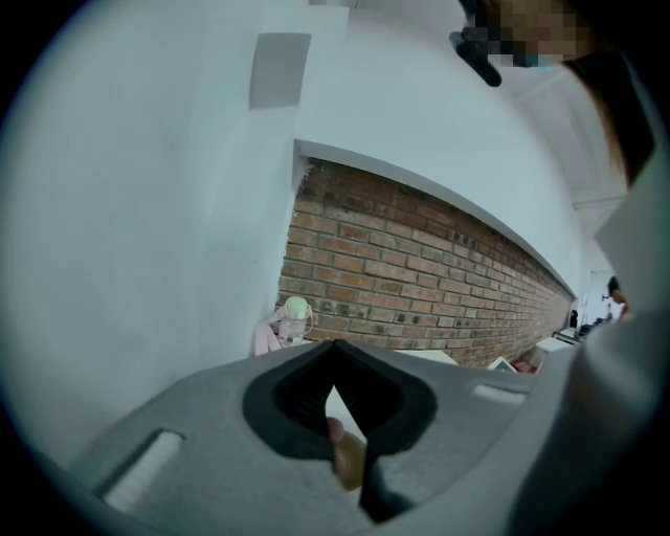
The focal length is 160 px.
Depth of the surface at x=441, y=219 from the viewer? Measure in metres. about 0.615m
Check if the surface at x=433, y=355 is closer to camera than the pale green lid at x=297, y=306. no
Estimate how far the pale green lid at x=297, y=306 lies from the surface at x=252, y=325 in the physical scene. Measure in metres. about 0.139m
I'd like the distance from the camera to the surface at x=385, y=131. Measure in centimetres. about 40.1cm
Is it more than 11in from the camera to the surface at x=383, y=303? yes
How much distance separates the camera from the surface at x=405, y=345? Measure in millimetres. about 629mm
